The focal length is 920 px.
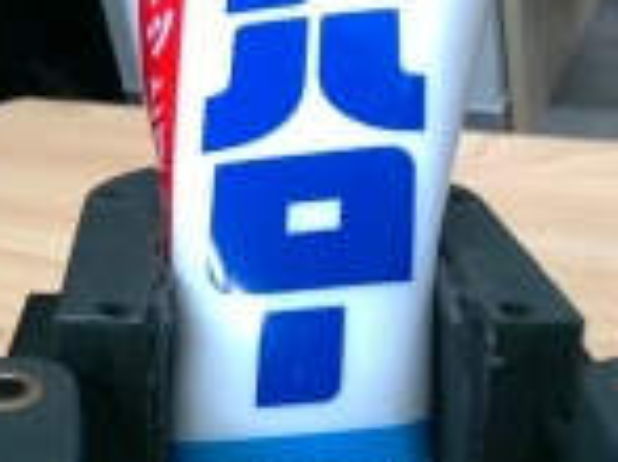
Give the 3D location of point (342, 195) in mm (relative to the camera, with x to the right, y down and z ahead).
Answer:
(3, -3, 88)

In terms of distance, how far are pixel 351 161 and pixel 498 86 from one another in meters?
1.436

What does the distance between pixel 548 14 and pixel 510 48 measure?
0.178m

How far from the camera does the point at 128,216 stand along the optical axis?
3.70 inches

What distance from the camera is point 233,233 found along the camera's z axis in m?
0.088

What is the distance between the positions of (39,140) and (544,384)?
1.494 ft

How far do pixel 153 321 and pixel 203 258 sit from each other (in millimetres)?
12

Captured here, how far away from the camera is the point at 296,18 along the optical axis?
0.088m

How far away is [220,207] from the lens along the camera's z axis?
8.8 centimetres

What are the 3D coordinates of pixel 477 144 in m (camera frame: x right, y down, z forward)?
(0.073, -0.039, 0.418)

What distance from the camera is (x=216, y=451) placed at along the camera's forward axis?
0.281 ft

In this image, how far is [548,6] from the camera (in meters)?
1.577

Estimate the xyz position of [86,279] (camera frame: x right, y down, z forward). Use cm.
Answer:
(-2.0, 0.4, 8.0)

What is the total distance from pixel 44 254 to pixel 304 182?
336mm

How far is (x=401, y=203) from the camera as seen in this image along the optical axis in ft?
0.290

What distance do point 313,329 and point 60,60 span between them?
1.443 m

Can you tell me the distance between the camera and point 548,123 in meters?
1.587

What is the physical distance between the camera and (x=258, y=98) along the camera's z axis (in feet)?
0.289
